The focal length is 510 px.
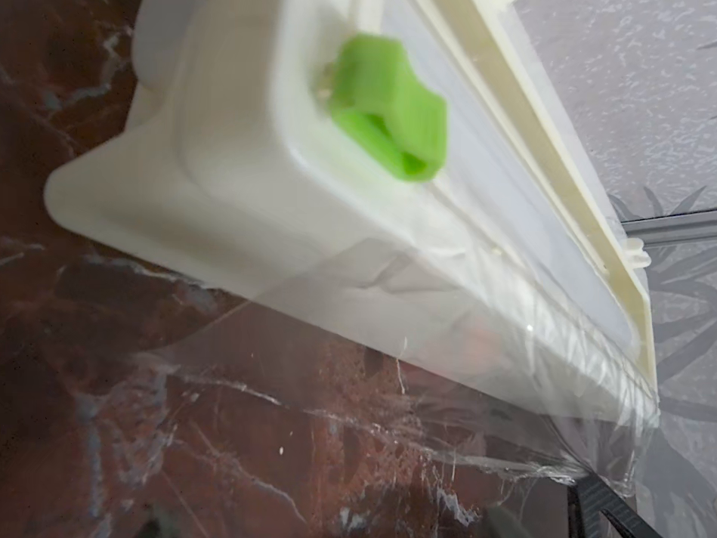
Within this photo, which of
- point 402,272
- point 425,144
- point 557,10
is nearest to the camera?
point 425,144

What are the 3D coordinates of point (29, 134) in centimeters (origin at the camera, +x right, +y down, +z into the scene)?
(-7.3, -2.8, 10.8)

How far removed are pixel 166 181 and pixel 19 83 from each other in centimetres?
5.9

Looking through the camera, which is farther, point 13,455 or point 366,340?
point 366,340

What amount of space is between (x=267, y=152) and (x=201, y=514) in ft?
0.360

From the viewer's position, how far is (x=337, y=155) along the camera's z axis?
71mm

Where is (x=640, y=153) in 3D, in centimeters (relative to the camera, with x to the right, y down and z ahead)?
(35.3, -13.8, 65.8)

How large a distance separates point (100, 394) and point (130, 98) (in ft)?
0.231

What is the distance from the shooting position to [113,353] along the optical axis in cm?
12.0

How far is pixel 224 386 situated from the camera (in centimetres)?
14.7

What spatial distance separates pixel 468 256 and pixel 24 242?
0.094 metres

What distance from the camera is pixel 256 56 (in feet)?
0.214

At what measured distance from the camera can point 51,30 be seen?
0.370 ft

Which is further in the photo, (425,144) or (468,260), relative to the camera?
(468,260)

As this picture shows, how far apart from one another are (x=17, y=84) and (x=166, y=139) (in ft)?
0.201

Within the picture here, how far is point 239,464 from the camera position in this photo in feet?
0.490

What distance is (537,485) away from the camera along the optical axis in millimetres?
367

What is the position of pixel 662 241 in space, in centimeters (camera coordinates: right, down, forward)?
(46.8, -4.2, 81.5)

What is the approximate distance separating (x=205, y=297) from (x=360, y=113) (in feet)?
0.305

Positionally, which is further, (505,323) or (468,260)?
(505,323)

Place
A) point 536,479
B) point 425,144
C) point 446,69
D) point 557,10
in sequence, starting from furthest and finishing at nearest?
point 557,10 > point 536,479 > point 446,69 > point 425,144

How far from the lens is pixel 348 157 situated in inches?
2.84

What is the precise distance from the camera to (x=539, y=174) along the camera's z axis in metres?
0.191
